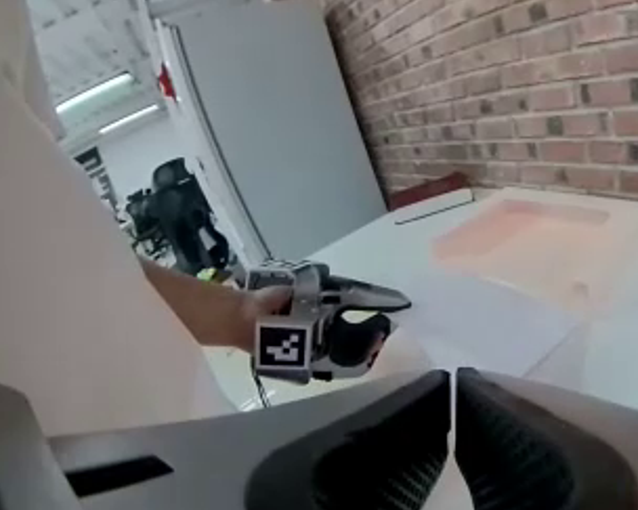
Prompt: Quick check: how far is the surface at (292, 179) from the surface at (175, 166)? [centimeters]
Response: ~159.3 cm

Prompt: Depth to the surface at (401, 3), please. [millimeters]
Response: ~748 mm

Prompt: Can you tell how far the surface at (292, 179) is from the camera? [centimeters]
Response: ~121.2 cm

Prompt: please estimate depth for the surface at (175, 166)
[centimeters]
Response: ~241.7 cm

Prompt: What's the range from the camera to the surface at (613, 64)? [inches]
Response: ~12.8 in

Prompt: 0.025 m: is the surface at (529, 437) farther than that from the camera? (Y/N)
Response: Y

